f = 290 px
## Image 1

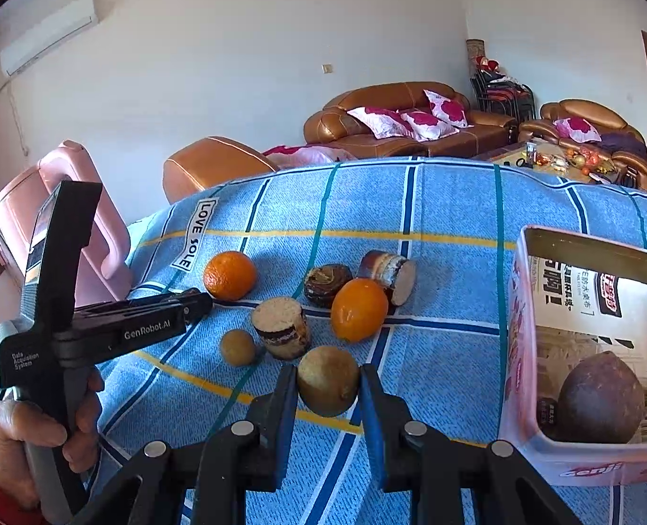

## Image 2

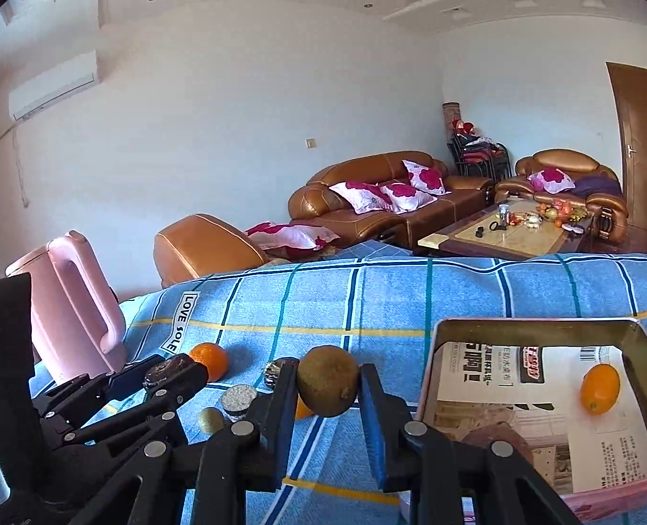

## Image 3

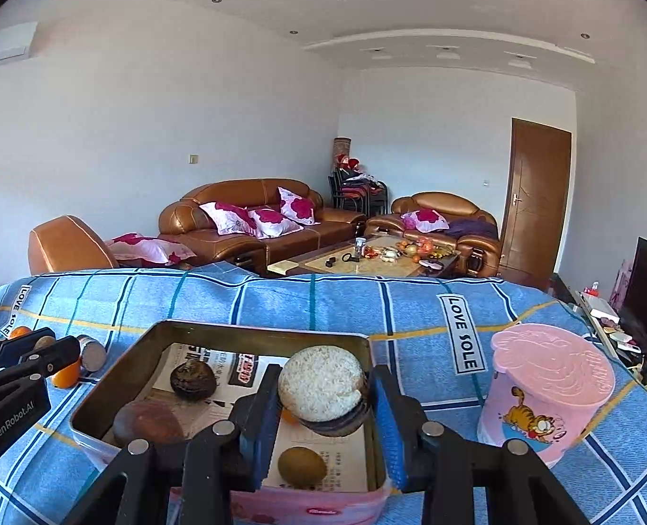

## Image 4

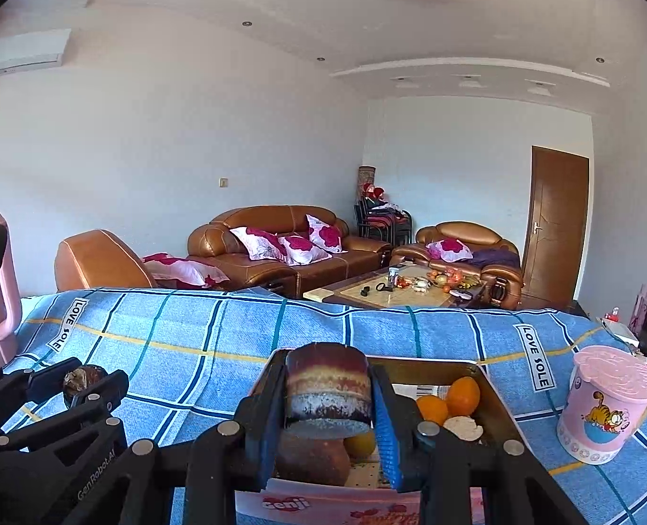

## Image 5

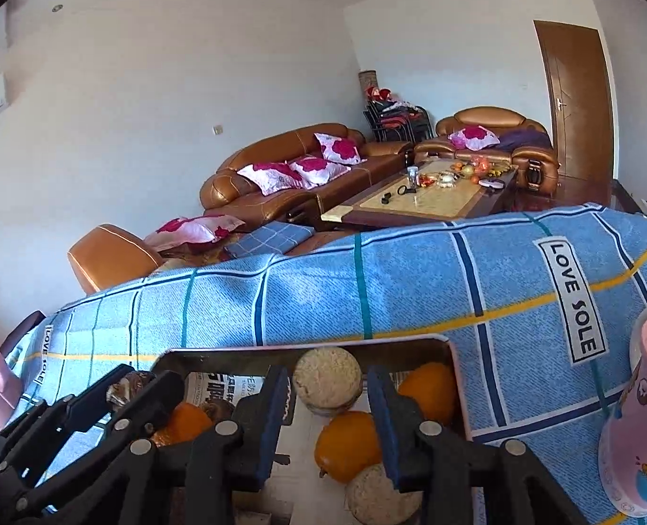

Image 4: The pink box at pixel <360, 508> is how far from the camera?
115 mm
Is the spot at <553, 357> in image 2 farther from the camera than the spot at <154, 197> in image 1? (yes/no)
no
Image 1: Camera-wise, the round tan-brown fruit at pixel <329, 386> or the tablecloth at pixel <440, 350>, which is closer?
the round tan-brown fruit
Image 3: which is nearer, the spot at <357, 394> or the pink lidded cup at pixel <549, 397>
the spot at <357, 394>
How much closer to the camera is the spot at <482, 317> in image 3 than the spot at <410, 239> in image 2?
1781 mm
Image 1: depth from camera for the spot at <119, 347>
120 mm
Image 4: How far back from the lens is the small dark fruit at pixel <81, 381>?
118 mm
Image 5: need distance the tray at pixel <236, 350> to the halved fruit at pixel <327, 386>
72 mm
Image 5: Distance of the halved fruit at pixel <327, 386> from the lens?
129 mm
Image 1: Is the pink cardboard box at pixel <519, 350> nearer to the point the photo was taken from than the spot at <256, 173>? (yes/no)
yes
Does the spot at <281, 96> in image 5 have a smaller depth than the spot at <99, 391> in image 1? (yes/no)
no
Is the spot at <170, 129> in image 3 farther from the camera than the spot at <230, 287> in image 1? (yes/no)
yes
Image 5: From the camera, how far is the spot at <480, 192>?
1333 mm
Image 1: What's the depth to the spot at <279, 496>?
104 mm
